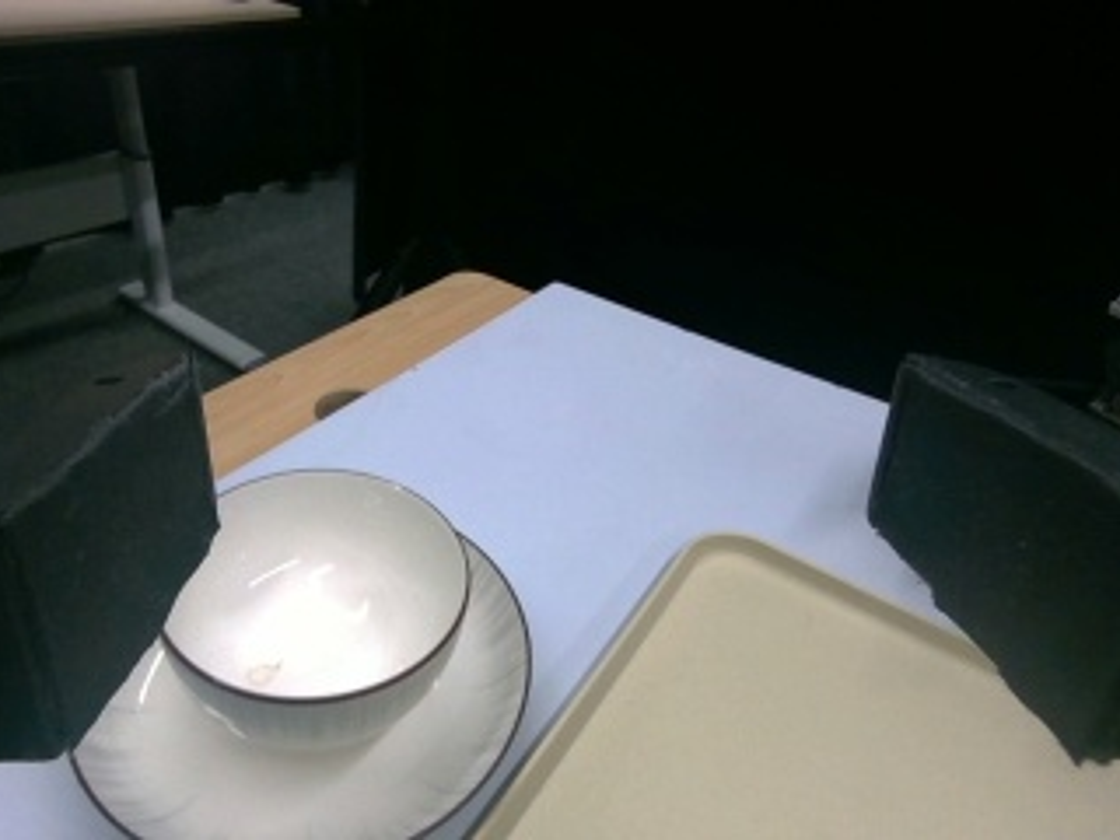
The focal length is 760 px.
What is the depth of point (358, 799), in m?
0.275
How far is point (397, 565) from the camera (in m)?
0.320
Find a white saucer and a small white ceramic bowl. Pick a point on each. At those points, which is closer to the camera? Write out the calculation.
White saucer: pixel (180, 778), depth ≈ 27.5 cm
Small white ceramic bowl: pixel (320, 603), depth ≈ 32.4 cm
Compare the depths: 27.5 < 32.4
Closer: white saucer
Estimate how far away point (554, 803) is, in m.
0.288
